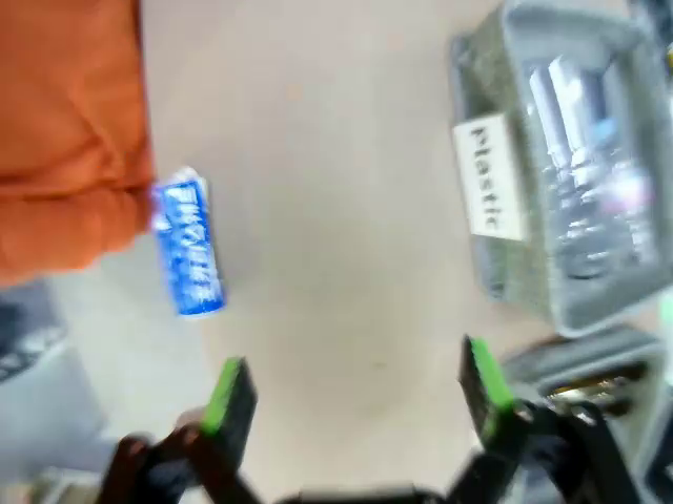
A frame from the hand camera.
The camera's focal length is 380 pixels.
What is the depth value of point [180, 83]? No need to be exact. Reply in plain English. The camera sees point [180, 83] at a depth of 33 cm.
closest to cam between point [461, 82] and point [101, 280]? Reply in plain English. Between point [461, 82] and point [101, 280], the one that comes first in depth is point [461, 82].
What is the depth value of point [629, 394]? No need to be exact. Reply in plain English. From where the picture was taken, point [629, 394] is about 38 cm away.
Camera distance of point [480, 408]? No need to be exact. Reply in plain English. The depth at point [480, 408] is 11 cm.
